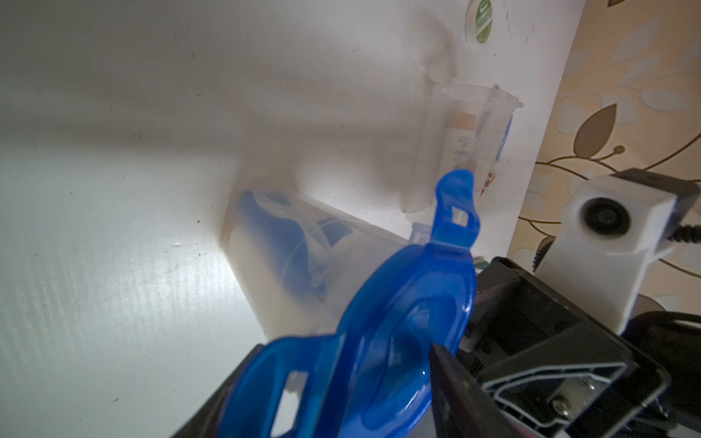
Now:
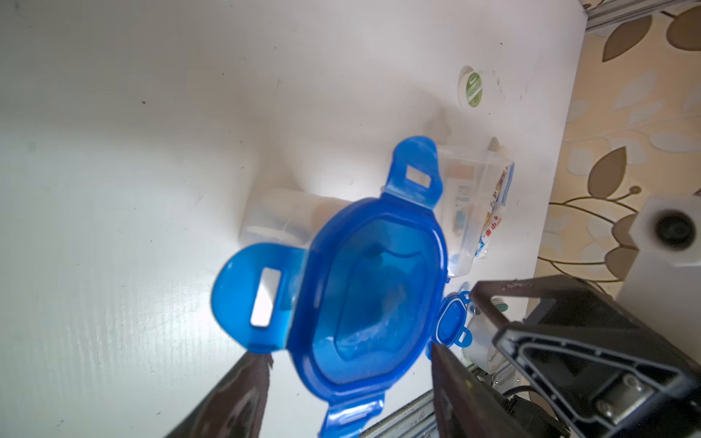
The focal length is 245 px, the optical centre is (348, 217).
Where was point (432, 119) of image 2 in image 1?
[435, 53]
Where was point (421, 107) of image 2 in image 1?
[425, 36]
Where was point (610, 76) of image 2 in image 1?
[613, 24]
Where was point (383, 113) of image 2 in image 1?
[382, 38]
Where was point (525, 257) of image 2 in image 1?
[509, 216]
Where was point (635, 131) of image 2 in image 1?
[629, 87]
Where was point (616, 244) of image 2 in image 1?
hidden
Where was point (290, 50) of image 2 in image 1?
out of view
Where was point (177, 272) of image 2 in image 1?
[119, 235]
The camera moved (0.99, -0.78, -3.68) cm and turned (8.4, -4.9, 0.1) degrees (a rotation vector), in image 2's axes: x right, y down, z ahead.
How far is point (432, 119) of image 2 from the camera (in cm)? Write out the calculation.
Same point in image 1: (435, 53)
Lens distortion: small, but non-square pixels can throw off triangulation
Depth ≈ 30.9 cm
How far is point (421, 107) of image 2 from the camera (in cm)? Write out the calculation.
Same point in image 1: (425, 36)
Lens distortion: small, but non-square pixels can throw off triangulation
Depth ≈ 29.4 cm
